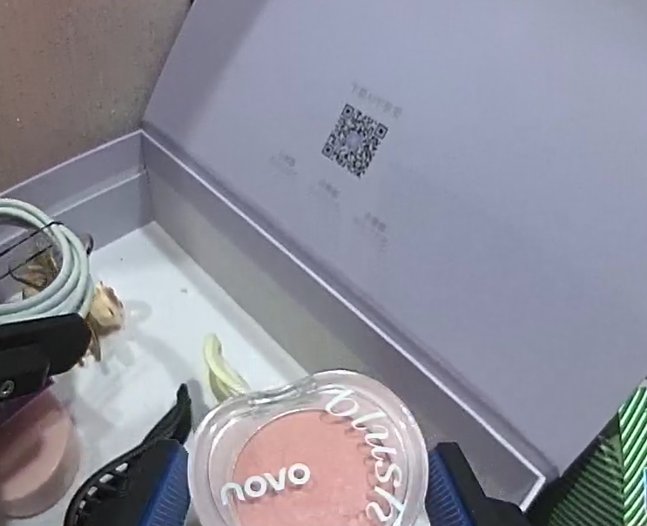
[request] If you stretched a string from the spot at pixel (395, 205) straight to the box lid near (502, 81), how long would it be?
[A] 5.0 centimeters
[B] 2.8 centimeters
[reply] A
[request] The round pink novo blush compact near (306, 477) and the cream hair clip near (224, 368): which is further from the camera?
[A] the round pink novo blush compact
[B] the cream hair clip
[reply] B
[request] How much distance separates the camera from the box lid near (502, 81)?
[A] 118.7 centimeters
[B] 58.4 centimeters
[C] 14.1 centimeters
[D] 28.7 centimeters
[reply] C
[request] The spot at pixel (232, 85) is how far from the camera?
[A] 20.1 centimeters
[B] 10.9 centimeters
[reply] A
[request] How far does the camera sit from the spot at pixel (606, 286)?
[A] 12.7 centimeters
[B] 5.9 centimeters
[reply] A
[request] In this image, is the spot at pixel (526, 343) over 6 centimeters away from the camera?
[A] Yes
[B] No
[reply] A
